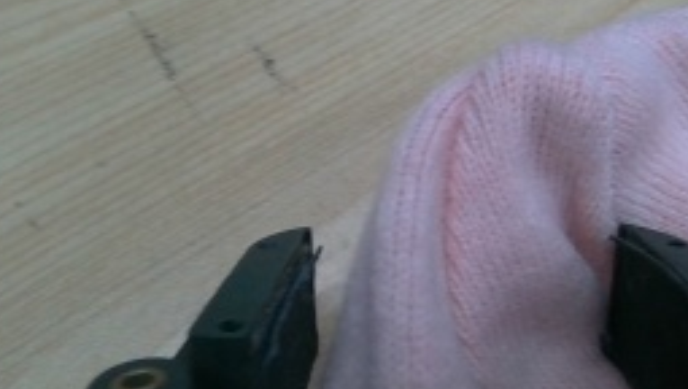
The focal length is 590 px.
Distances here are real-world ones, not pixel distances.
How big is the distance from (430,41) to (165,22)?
0.066m

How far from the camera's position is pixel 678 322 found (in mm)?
76

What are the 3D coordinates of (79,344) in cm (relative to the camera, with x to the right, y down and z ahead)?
(-5.4, 3.1, 12.4)

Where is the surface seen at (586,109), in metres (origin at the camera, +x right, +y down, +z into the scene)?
(0.043, -0.015, 0.102)

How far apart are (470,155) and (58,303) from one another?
9.1 cm

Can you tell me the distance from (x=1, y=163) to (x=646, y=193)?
14.0 cm

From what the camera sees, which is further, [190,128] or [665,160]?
[190,128]

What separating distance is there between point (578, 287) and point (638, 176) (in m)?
0.030

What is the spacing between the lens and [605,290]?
0.327 ft

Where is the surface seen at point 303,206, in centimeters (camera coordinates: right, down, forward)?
(-0.9, 0.3, 13.4)

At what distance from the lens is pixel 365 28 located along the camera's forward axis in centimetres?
15.2

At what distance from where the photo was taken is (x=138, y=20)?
154mm

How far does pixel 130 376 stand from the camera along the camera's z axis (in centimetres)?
6.9

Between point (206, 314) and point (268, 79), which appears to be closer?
point (206, 314)

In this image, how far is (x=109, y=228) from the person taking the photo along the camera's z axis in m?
0.134

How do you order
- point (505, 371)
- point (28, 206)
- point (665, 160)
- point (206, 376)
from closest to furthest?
point (206, 376), point (505, 371), point (665, 160), point (28, 206)

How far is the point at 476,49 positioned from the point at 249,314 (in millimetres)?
102

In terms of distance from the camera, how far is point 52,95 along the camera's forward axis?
0.147 metres

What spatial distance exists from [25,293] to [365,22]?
0.327ft

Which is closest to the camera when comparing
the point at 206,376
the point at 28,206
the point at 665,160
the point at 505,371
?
the point at 206,376

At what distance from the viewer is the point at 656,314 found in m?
0.081

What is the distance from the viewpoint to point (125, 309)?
0.127 metres
